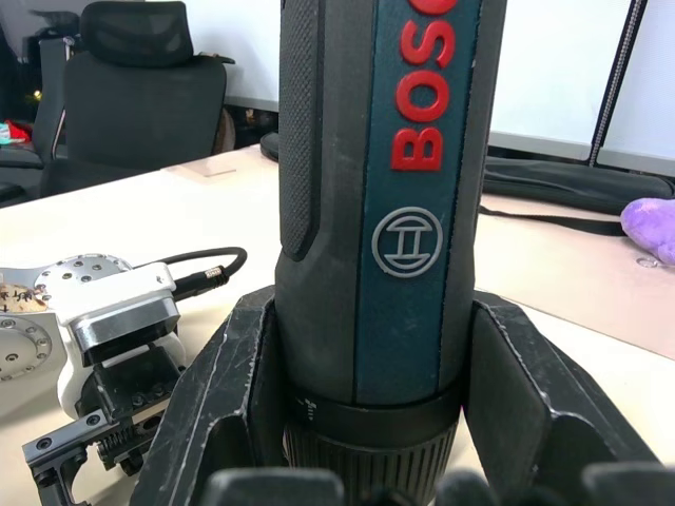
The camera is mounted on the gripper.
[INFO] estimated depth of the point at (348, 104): 6.0 cm
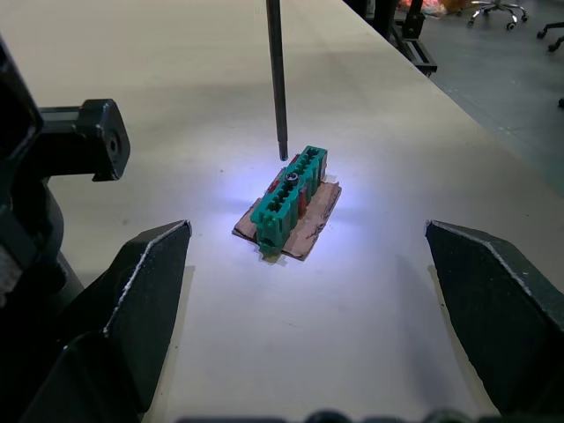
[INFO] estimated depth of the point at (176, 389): 8.4 cm
